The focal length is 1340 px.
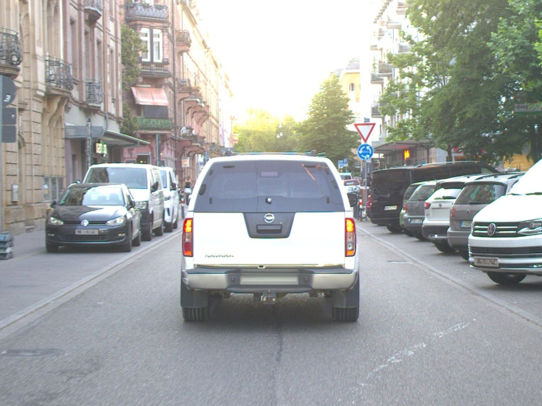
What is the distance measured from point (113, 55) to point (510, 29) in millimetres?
18730

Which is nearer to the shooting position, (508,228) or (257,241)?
(257,241)

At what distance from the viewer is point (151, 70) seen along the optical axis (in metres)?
77.9

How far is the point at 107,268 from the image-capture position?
22365 millimetres

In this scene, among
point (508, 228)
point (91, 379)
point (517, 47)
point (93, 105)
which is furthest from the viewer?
point (93, 105)

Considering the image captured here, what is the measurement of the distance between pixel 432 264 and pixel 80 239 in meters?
7.38

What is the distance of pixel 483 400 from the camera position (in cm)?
933

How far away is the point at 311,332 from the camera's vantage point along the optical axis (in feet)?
43.7

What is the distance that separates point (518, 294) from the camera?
58.7 ft

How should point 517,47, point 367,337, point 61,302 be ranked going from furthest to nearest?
point 517,47, point 61,302, point 367,337

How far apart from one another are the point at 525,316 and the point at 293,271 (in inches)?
135

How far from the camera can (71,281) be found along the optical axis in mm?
19562

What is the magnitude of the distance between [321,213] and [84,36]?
3650cm

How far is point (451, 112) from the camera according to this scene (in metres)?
46.9

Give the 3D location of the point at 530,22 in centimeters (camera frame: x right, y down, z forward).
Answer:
(908, -631, 4699)

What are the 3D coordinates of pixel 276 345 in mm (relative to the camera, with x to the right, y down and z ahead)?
(48, 1296, 12248)

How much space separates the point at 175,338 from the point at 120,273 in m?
8.77

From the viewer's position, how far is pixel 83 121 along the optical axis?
1833 inches

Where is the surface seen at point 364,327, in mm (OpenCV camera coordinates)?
(955, 1261, 13688)

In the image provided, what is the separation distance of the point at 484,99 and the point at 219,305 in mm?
33661

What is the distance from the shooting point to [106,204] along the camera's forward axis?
28342 mm

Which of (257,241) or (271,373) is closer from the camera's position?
(271,373)

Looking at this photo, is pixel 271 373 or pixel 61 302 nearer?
pixel 271 373
